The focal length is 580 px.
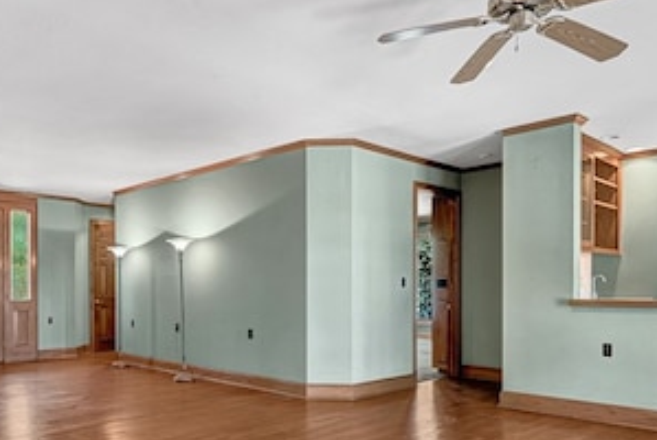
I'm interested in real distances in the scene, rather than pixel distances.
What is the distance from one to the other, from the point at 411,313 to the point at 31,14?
473 centimetres

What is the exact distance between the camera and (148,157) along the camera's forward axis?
636 cm

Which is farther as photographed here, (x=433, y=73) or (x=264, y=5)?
(x=433, y=73)

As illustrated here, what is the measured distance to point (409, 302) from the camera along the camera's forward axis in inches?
254

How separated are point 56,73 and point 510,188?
4.08 meters

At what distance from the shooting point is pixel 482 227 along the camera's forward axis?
7.25m

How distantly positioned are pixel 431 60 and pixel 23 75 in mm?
2718

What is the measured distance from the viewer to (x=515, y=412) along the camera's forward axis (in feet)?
17.5

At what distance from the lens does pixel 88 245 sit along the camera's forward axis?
941 cm

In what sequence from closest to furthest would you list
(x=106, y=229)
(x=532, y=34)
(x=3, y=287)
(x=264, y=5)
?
(x=264, y=5) < (x=532, y=34) < (x=3, y=287) < (x=106, y=229)

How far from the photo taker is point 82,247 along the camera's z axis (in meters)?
9.28

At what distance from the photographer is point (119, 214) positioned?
8444 mm

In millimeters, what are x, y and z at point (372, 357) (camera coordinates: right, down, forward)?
(419, 1433, 5979)

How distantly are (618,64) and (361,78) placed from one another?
1.66m

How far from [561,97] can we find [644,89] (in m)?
0.55

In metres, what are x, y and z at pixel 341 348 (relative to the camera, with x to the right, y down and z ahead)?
(0.10, 1.30, 5.78)

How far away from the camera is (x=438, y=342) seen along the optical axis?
7.53 m

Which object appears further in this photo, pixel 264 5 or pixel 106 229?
pixel 106 229

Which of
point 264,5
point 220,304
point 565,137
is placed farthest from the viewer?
point 220,304

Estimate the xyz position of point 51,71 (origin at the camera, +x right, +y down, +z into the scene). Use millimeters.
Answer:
(-1864, -979, 3815)

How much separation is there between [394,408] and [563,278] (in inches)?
73.7

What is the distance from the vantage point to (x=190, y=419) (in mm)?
4706

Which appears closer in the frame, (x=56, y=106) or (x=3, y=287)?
(x=56, y=106)
